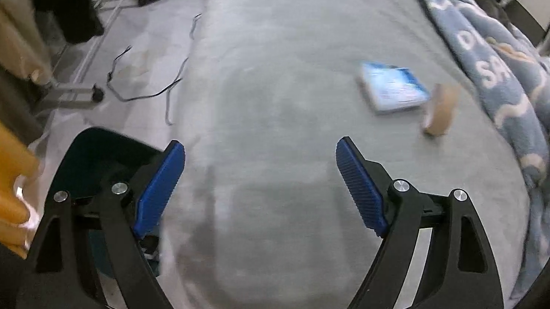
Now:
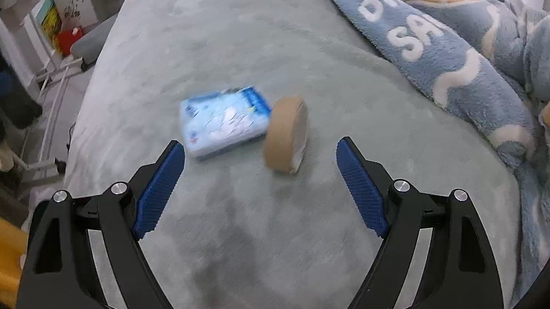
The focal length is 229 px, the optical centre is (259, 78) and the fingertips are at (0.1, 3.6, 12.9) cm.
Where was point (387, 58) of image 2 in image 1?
[472, 80]
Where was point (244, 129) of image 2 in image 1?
[413, 98]
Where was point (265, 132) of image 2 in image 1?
[421, 104]
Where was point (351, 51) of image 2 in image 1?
[452, 66]
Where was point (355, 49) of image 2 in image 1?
[454, 66]
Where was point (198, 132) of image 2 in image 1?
[385, 91]
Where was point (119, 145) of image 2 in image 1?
[294, 86]
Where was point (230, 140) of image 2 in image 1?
[403, 104]
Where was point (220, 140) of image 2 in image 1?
[399, 102]
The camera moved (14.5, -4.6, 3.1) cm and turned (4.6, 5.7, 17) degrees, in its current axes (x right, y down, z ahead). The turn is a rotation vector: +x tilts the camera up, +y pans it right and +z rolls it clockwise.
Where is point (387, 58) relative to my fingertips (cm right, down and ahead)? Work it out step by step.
Same point in image 1: (472, 80)
Lens distortion: too large to triangulate
Estimated depth ≈ 24.9 cm
Right of the camera ≈ 15.7 cm
Down from the camera ≈ -2.4 cm
From the fingertips = (right, down, depth) - fingertips = (15.7, -2.4, 24.9) - (0.1, 3.6, 12.9) = (15.6, -6.0, 12.0) cm
Between the fingers? no
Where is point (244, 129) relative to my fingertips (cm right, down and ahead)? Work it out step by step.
Same point in image 1: (413, 98)
Lens distortion: too large to triangulate
Estimated depth ≈ 17.0 cm
Right of the camera = (x - centre x) · depth / focal length = (244 - 259) · 17.0 / 229 = -1.1 cm
Down from the camera = (y - centre y) · depth / focal length = (129 - 78) · 17.0 / 229 = 3.8 cm
From the fingertips = (right, down, depth) - fingertips = (-1.1, 3.8, 17.0) - (0.1, 3.6, 12.9) = (-1.2, 0.2, 4.1) cm
Between the fingers? no
